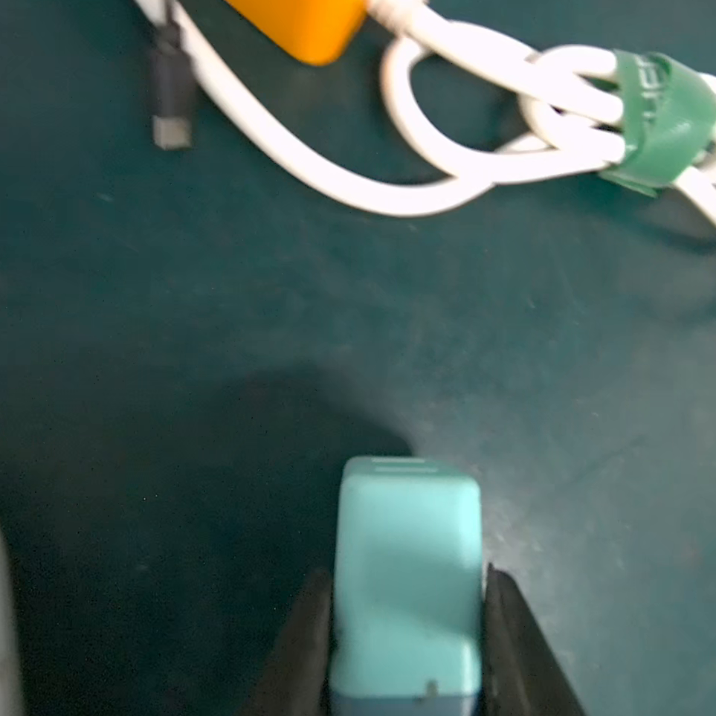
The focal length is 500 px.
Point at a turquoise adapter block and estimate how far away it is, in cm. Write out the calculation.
Pixel: (404, 671)
Endpoints: (334, 618), (481, 620)
Apparent size = sqrt((481 - 334)^2 + (620 - 618)^2) = 147 px
Real size: about 2.3 cm
Distance = focal length * real size / apparent size = 500 * 2.3 / 147 = 7.8 cm
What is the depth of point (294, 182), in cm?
12.6
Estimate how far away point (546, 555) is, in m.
0.14
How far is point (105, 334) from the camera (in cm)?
10.7
